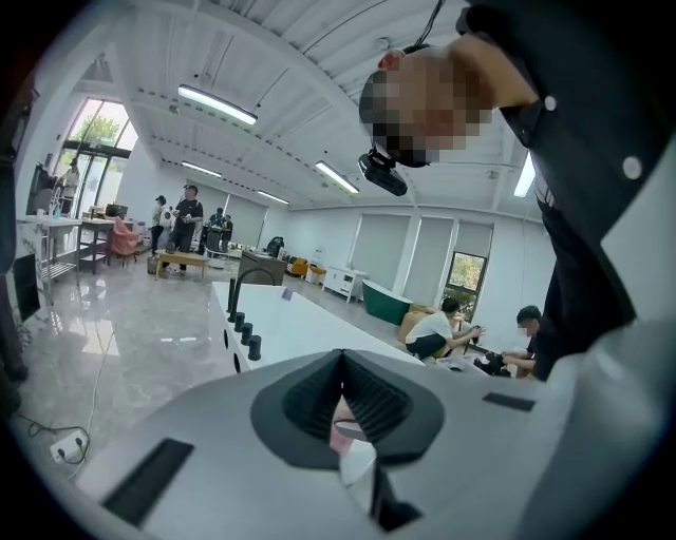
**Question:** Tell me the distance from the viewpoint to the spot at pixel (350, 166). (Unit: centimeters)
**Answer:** about 285.6 centimeters

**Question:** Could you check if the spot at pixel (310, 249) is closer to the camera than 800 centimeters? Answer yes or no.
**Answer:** yes

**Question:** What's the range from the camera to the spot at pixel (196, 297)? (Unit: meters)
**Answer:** about 1.890 meters

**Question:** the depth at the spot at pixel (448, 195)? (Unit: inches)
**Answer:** about 109.1 inches

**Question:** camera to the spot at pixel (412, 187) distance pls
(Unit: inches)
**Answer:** about 117.7 inches

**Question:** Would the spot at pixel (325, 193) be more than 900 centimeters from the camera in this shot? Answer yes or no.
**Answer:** no

